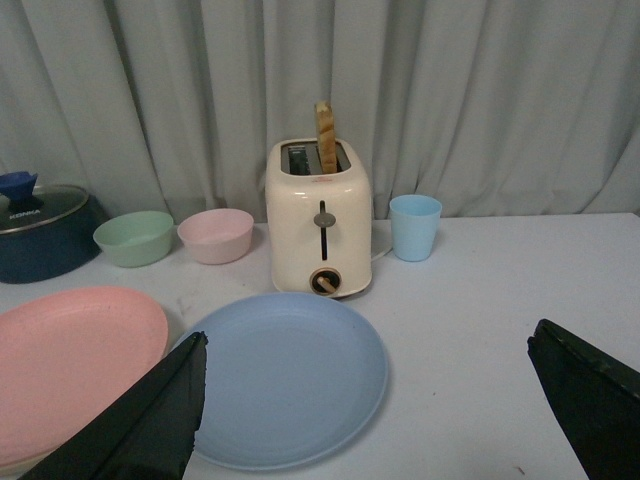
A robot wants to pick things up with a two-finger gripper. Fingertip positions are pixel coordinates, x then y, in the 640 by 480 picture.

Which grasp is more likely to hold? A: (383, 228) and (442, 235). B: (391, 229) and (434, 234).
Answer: A

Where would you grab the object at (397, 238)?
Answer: [[381, 227], [444, 235]]

